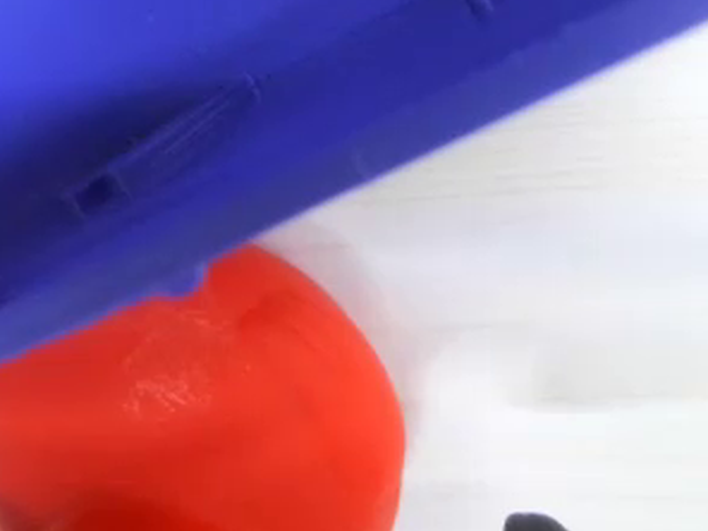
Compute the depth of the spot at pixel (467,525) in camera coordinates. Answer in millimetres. about 123 mm
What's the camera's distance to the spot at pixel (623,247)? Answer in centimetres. about 11.4 cm
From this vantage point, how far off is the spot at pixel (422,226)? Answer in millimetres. about 117 mm
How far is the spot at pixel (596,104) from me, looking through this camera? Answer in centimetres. about 11.1 cm
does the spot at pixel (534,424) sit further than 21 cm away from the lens nope
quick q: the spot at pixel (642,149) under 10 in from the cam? yep
